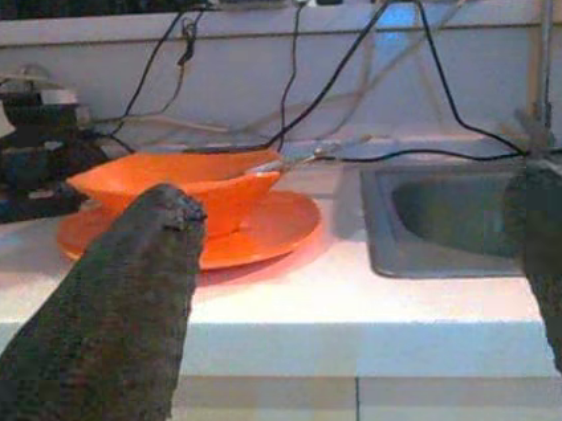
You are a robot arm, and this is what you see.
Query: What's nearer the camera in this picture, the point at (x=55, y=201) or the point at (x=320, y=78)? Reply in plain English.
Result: Closer: the point at (x=55, y=201)
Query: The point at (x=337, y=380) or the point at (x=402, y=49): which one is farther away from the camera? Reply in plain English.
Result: That would be the point at (x=402, y=49).
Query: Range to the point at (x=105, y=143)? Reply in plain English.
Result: 84.8 cm, roughly.
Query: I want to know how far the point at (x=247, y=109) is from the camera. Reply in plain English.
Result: It's about 81.4 cm away.
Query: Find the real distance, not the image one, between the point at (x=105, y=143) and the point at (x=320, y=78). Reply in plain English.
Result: Just about 34.9 cm.
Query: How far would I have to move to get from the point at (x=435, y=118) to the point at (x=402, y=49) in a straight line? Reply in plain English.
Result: About 11.7 cm.
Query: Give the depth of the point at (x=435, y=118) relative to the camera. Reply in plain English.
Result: 79.8 cm or so.
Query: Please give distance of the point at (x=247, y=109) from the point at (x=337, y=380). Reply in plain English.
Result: I get 55.5 cm.
